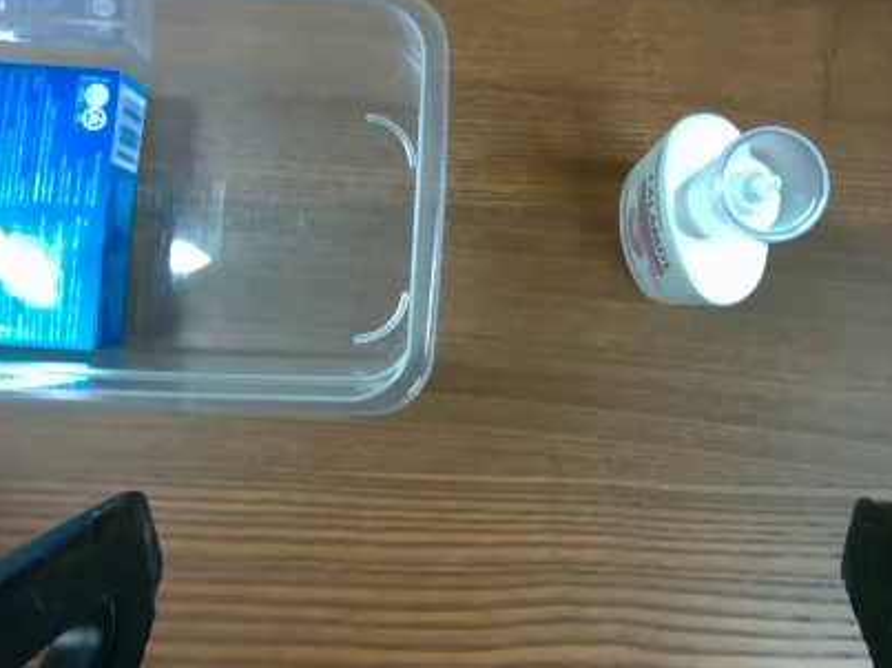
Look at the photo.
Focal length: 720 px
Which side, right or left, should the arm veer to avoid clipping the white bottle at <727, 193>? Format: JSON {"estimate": "left"}
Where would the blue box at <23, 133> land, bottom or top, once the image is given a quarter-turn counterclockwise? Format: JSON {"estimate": "bottom"}
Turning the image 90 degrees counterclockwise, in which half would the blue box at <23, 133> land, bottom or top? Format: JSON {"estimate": "bottom"}
